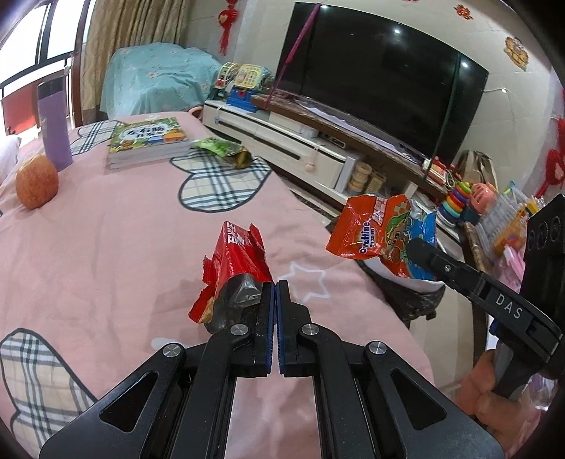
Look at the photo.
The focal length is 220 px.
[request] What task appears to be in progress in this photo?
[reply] The gripper appears to be handling crumpled wrappers on or near the pink surface.
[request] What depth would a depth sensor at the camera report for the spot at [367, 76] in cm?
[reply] 88.9
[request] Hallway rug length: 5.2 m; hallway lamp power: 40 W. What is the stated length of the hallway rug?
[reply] 5.2 m
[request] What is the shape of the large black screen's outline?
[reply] Rectangular
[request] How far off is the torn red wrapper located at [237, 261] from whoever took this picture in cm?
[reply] 12.2
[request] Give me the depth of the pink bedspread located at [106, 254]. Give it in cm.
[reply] 19.2
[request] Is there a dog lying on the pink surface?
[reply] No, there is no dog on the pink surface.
